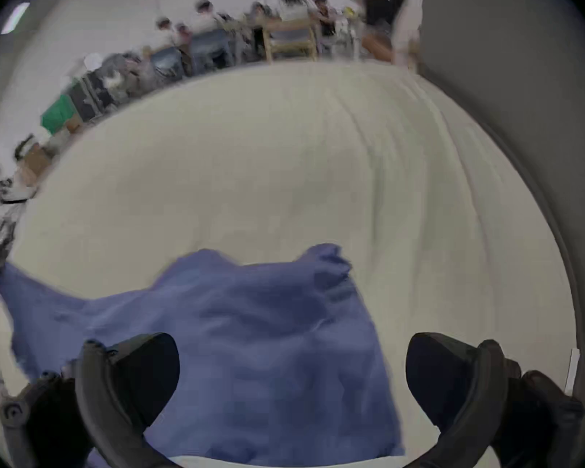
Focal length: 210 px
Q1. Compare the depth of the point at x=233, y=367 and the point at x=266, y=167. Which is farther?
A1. point at x=266, y=167

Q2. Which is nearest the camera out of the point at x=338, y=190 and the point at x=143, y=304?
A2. point at x=143, y=304

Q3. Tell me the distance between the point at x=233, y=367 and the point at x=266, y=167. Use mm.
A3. 224

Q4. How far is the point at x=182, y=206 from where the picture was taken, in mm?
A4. 236

